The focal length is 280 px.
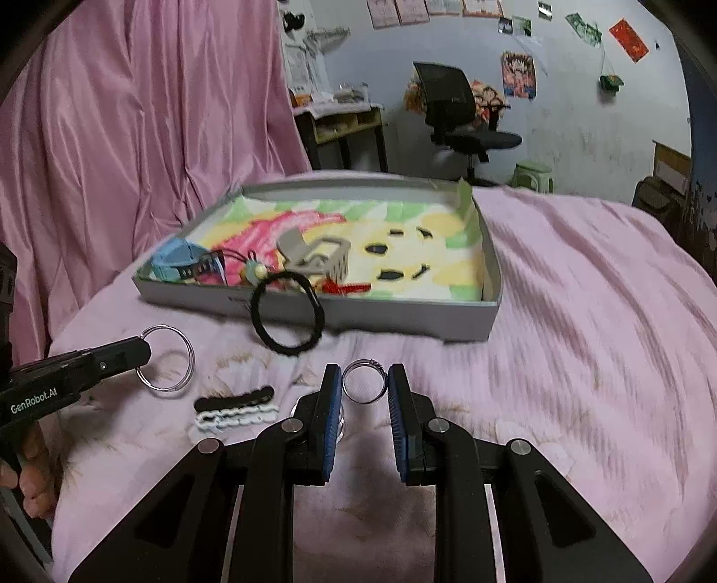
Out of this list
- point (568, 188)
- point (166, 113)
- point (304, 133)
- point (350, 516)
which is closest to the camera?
point (350, 516)

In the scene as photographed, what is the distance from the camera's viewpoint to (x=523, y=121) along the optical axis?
4.493 ft

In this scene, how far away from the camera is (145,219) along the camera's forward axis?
1.591 feet

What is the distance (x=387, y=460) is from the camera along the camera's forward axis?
0.380 feet

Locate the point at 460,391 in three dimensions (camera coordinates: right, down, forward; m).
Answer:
(0.055, 0.049, 0.140)

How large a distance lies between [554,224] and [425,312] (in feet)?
0.909

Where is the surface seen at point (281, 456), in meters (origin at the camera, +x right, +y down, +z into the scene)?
(-0.022, 0.042, 0.065)

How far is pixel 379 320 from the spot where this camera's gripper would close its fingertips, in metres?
0.055

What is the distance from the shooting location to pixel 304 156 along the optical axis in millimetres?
895

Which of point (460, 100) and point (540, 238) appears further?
point (460, 100)

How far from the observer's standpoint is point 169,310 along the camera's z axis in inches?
8.67

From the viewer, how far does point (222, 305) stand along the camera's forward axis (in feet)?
0.667

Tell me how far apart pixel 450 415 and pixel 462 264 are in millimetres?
150

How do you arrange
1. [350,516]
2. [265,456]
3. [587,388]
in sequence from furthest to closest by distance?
[587,388], [350,516], [265,456]

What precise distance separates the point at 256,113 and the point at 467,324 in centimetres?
107.7

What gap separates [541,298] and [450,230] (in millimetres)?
138

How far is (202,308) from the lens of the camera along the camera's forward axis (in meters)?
0.215

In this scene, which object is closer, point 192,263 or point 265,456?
point 265,456

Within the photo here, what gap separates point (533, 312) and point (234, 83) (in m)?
1.217

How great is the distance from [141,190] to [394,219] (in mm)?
630

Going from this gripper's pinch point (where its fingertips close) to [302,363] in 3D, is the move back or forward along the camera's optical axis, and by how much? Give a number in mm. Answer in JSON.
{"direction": "forward", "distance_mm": 38}

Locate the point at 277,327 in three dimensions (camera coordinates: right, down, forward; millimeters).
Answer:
(-62, 18, 199)

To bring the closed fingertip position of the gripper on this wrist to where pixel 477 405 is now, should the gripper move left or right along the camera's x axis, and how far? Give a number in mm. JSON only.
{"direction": "right", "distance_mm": 62}

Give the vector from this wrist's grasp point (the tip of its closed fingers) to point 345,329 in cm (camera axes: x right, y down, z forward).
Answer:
(-1.2, -1.8, 5.9)

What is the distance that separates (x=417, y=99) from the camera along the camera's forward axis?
1.539 m

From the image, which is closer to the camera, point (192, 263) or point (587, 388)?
point (587, 388)

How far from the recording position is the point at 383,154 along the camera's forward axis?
1.852m
